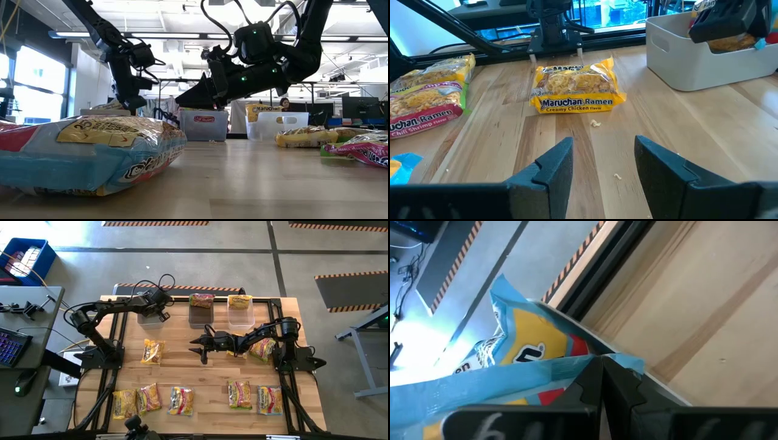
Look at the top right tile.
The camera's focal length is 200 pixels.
the Creamy Chicken packet seen at [578, 91] horizontal side vs hand:
left
the Creamy Chicken packet seen at [578, 91] ahead of fingertips along the gripper's pointing direction:
0.159 metres
